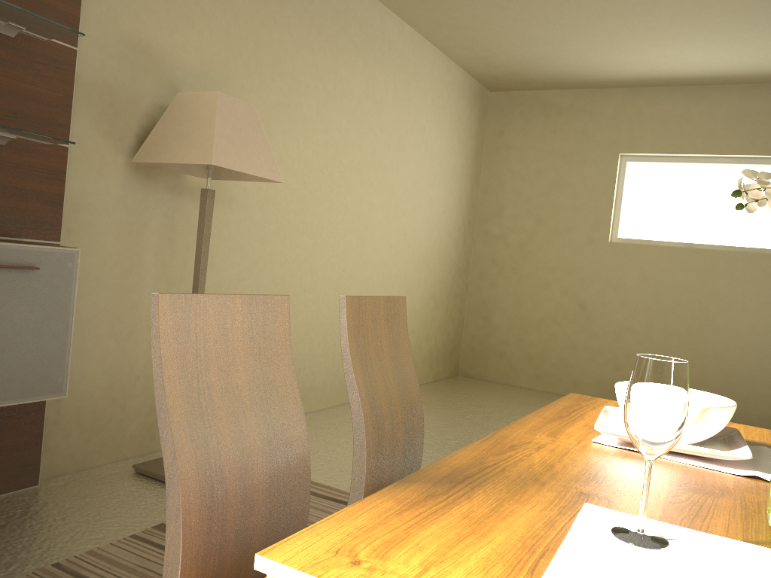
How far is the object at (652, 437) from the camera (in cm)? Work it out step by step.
Endpoints: (663, 355), (636, 546)
Real size ≈ 24.3 cm
Size in pixels = √((663 − 636)² + (546 − 355)²) = 193 px
Focal length ≈ 670 px
Depth = focal length × real size / size in pixels = 670 × 24.3 / 193 = 84.4 cm
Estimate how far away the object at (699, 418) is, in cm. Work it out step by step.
Endpoints: (615, 396), (736, 409)
Real size ≈ 25.2 cm
Size in pixels = √((736 − 615)² + (409 − 396)²) = 122 px
Depth = focal length × real size / size in pixels = 670 × 25.2 / 122 = 138.4 cm
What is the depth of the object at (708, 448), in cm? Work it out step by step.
Endpoints: (594, 423), (750, 451)
Real size ≈ 32.9 cm
Size in pixels = √((750 − 594)² + (451 − 423)²) = 158 px
Depth = focal length × real size / size in pixels = 670 × 32.9 / 158 = 139.5 cm
